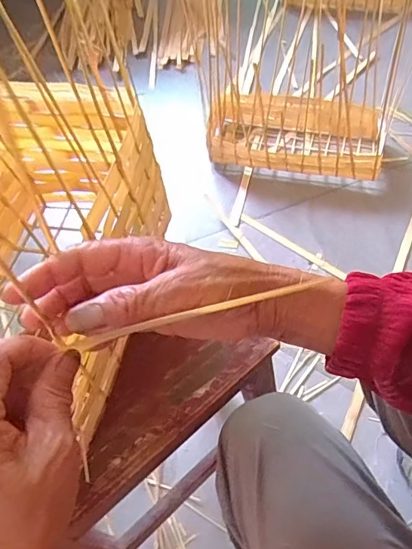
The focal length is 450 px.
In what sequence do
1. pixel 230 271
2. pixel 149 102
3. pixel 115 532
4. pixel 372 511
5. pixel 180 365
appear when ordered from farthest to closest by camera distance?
pixel 149 102
pixel 115 532
pixel 180 365
pixel 372 511
pixel 230 271

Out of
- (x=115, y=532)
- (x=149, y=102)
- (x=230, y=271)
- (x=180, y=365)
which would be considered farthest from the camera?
(x=149, y=102)

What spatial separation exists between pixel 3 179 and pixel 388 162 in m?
0.887

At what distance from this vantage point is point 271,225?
1043 millimetres

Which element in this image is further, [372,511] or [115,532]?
[115,532]

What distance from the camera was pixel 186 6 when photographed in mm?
1570

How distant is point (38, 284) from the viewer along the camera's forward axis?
289 mm

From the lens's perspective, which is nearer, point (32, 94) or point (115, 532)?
point (32, 94)

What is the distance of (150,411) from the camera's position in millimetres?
454

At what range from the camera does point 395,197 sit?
106.1cm

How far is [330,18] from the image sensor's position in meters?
1.581

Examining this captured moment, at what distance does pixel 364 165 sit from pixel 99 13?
3.417ft

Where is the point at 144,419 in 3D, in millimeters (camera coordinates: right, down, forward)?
(-57, 144, 450)

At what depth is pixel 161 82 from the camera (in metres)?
1.423

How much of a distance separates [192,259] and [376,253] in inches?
31.25

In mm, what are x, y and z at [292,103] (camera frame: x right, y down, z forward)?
(236, -444, 1200)

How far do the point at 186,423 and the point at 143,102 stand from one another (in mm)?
1160

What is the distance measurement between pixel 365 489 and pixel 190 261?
0.242m

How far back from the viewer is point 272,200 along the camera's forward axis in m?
1.117

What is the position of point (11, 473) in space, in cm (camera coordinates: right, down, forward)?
(-9.2, 9.8, 23.3)

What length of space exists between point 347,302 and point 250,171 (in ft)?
2.996

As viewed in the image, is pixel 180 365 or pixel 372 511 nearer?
pixel 372 511

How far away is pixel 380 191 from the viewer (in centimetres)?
107.1
